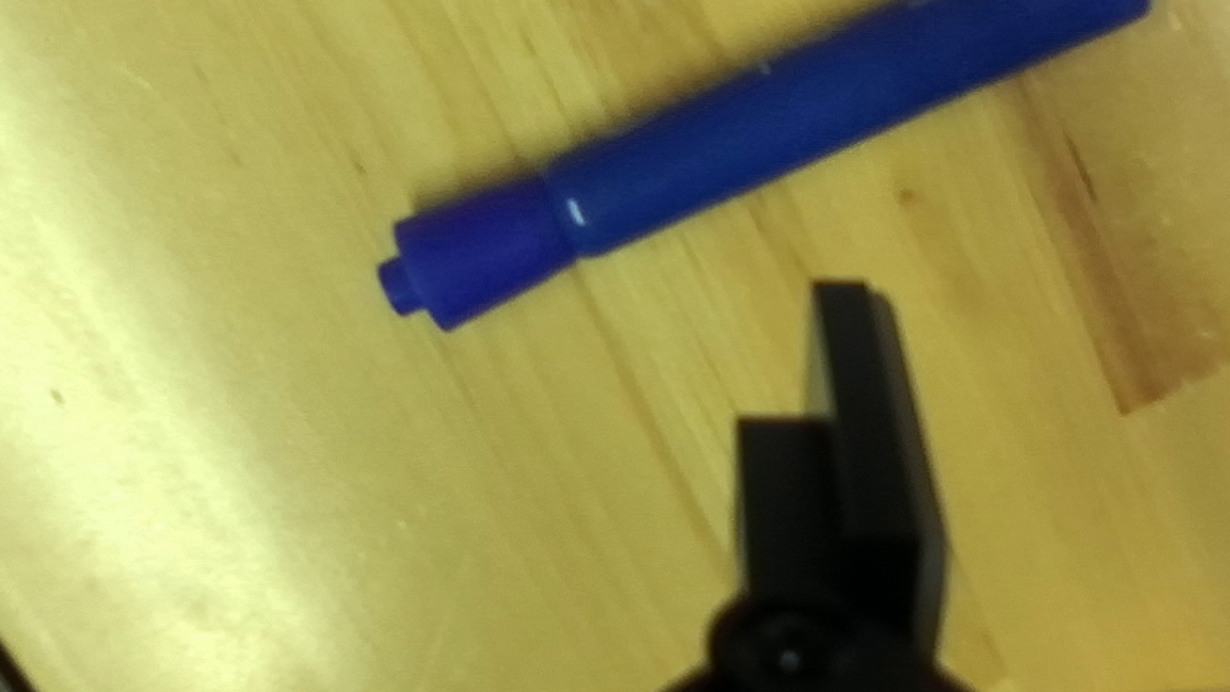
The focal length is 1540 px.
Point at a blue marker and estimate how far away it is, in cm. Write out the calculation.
Location: (800, 118)
Edges: (739, 70), (786, 173)
Apparent span = sqrt((786 - 739)^2 + (173 - 70)^2) = 113 px
Real span ≈ 1.6 cm
Depth = focal length * real span / apparent span = 1540 * 1.6 / 113 = 21.8 cm
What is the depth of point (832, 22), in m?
0.23
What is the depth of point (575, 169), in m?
0.22
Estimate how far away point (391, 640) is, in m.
0.26
